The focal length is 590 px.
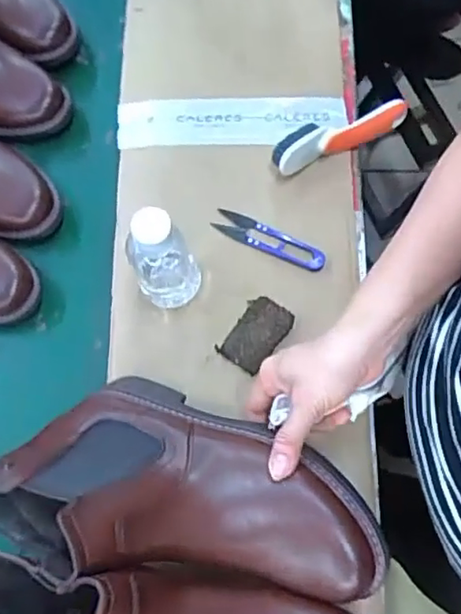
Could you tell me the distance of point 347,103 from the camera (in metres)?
0.648

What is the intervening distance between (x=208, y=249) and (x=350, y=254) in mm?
146

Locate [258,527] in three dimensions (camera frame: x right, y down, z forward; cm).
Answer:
(2.2, 16.7, 45.1)

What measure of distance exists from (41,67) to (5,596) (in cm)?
53.6

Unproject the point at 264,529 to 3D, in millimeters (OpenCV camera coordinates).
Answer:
(26, 168, 450)

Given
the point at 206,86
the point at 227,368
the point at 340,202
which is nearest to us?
the point at 227,368

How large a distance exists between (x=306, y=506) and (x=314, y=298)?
21.1cm

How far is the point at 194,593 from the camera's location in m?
0.410

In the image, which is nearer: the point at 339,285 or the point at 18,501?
the point at 18,501

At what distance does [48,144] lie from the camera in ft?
2.185

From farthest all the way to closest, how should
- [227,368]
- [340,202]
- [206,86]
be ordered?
[206,86] > [340,202] > [227,368]

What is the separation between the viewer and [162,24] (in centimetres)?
70.1

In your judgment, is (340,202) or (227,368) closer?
(227,368)

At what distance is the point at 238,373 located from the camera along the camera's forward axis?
55.9 cm

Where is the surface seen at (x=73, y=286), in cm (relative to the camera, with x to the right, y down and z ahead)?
(-16.6, -2.2, 63.6)

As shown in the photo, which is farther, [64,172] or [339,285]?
[64,172]

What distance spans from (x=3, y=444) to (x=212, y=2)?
0.562m

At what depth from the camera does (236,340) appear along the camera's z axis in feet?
1.856

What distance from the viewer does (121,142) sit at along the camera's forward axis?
0.645 meters

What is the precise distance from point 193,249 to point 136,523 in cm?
29.8

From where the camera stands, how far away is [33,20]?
26.51 inches

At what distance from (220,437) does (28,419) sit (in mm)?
248

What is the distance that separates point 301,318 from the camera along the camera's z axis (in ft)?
1.905
